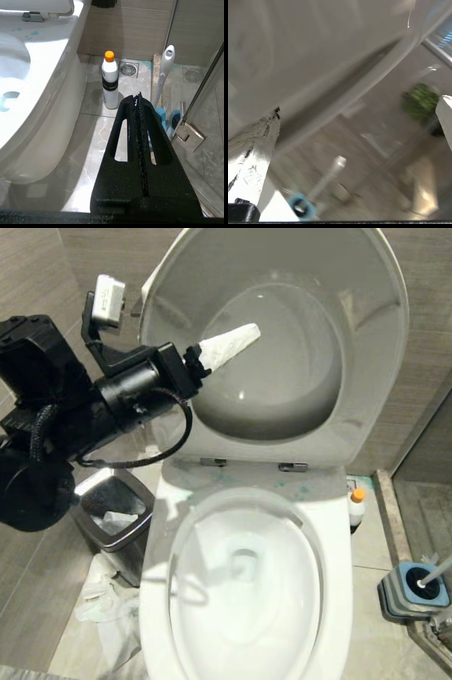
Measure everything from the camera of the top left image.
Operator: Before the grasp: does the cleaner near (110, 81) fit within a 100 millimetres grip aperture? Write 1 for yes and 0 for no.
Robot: 1
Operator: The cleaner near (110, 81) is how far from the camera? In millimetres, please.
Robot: 748
